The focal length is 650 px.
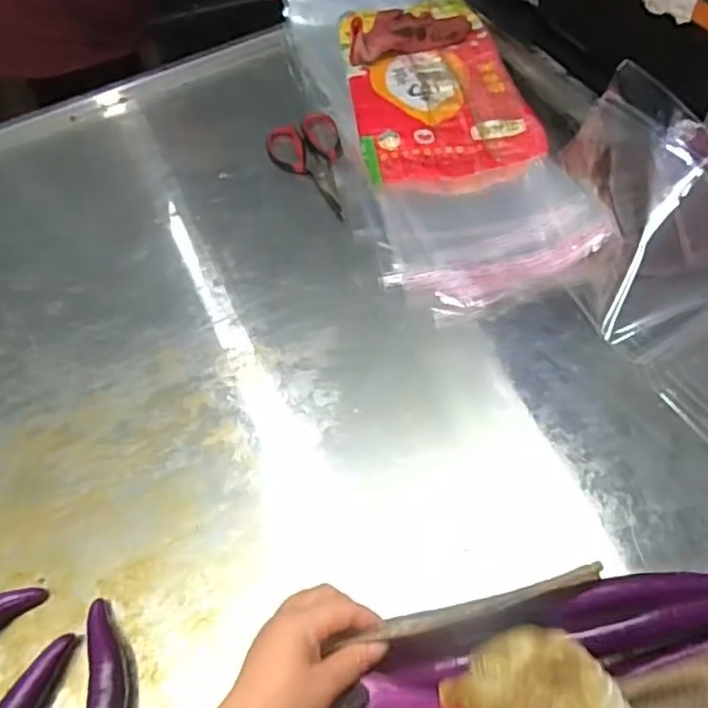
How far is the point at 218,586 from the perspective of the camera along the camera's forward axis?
54.1 cm

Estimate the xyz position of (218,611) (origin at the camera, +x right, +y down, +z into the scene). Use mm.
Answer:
(-111, 211, 531)

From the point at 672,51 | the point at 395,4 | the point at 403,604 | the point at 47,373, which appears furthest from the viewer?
the point at 395,4

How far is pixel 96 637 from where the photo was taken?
1.659 ft

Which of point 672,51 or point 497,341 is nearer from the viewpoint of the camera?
point 497,341

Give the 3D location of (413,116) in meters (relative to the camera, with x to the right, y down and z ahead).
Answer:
(0.074, -0.294, 0.801)

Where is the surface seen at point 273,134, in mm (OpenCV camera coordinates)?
(-104, -284, 838)

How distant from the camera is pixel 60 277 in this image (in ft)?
2.466

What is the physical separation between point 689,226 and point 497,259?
0.193 m

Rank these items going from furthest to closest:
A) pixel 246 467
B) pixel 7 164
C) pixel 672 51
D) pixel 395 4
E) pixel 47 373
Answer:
pixel 395 4 > pixel 7 164 > pixel 672 51 > pixel 47 373 > pixel 246 467

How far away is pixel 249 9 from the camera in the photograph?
97.4 centimetres

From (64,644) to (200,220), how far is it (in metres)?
0.469

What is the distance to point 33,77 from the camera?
4.260 feet

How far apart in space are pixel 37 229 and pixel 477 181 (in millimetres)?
527

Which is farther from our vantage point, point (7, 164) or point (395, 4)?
point (395, 4)

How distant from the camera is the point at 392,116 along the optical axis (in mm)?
797

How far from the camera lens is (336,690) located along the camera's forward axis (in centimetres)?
39.6

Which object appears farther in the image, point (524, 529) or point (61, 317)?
point (61, 317)

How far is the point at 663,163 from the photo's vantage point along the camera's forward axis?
66.8 cm

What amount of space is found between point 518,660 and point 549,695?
0.076ft

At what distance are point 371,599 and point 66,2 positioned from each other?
1.276 m

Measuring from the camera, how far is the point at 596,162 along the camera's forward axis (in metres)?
0.739

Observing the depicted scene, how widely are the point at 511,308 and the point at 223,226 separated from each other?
348 mm
